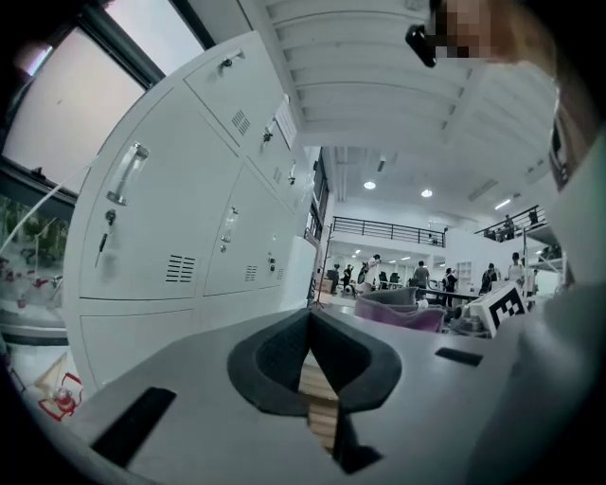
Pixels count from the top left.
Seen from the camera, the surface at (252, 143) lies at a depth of 413 mm.
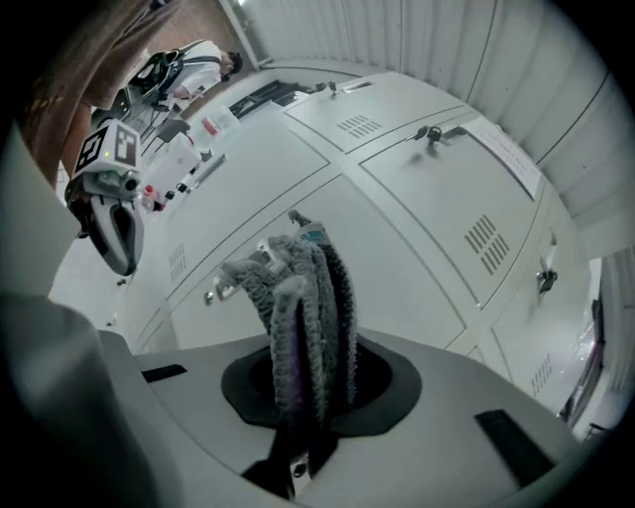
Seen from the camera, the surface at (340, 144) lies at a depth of 223 mm.
